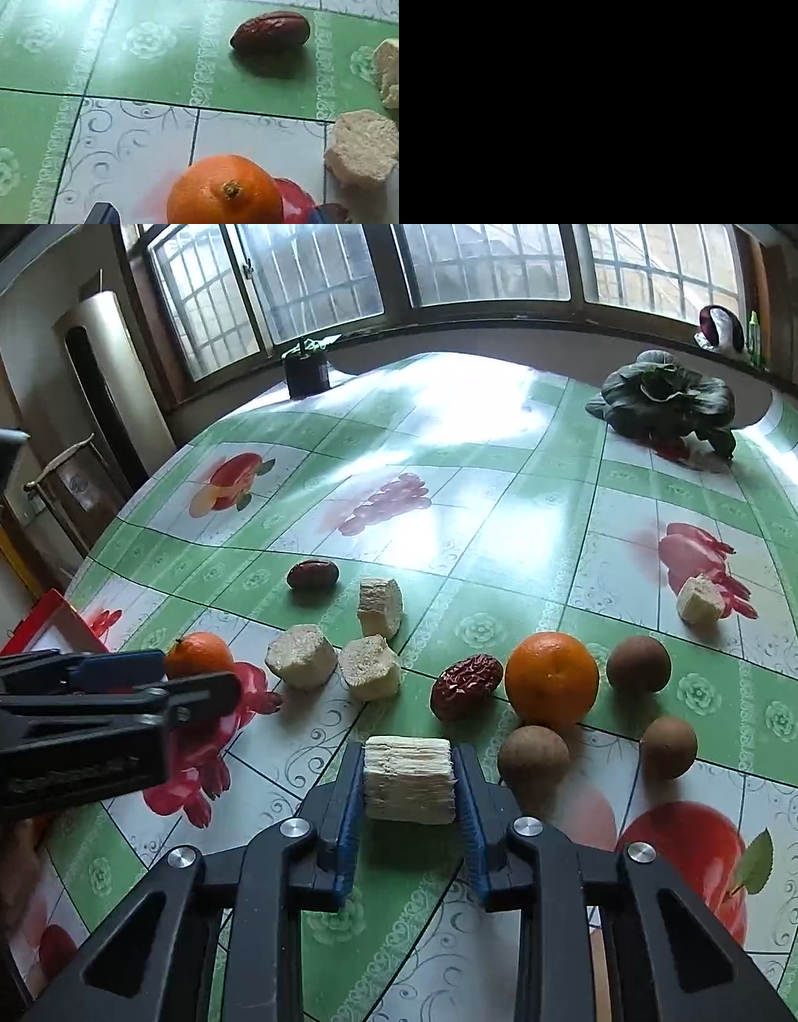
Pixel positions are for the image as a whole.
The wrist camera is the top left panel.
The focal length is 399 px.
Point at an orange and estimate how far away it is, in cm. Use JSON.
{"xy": [223, 209], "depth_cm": 10.2}
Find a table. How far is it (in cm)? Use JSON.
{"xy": [62, 8], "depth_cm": 17.5}
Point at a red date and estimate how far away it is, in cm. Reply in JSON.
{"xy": [271, 34], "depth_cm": 15.4}
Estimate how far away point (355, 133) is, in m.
0.13
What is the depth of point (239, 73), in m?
0.16
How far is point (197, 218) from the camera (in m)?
0.10
